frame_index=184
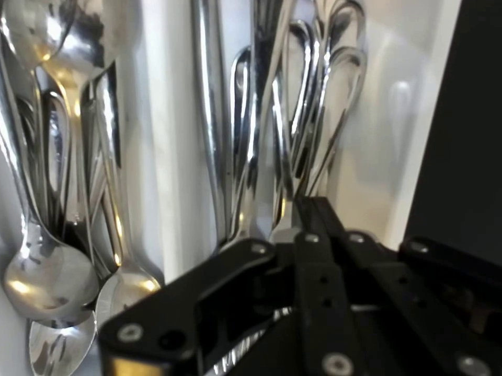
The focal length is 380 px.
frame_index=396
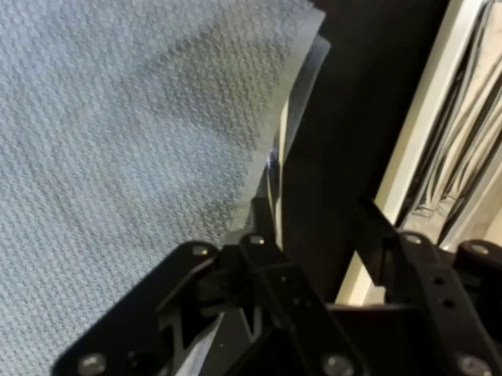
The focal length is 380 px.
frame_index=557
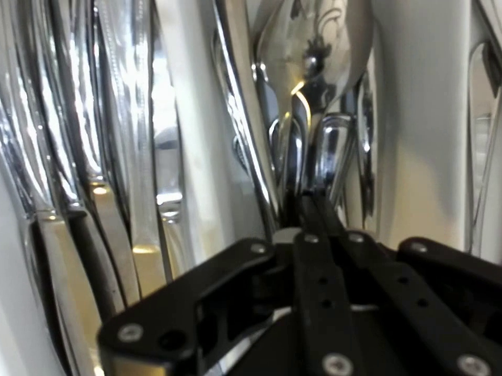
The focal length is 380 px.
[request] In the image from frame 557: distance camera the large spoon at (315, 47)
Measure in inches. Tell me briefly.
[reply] Looks like 6.2 inches.
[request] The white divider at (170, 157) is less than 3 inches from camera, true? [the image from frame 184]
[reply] No
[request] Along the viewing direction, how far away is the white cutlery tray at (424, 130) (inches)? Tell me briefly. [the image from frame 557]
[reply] The white cutlery tray at (424, 130) sits about 6.0 inches away.
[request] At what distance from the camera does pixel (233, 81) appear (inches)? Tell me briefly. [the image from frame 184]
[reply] Around 6.7 inches.
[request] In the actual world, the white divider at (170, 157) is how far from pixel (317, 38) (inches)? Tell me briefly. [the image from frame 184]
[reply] About 3.2 inches.
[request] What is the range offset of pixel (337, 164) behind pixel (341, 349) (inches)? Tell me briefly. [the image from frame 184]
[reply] About 4.6 inches.
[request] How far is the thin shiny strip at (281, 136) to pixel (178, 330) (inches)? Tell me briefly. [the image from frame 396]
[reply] Roughly 4.9 inches in a straight line.
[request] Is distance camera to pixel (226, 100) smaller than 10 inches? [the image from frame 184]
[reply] Yes
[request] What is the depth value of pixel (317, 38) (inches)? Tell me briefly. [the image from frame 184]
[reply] Roughly 6.5 inches.
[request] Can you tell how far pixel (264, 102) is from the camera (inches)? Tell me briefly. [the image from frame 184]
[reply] I'd estimate 6.9 inches.
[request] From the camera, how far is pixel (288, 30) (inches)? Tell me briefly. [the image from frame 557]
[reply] Roughly 6.1 inches from the viewpoint.
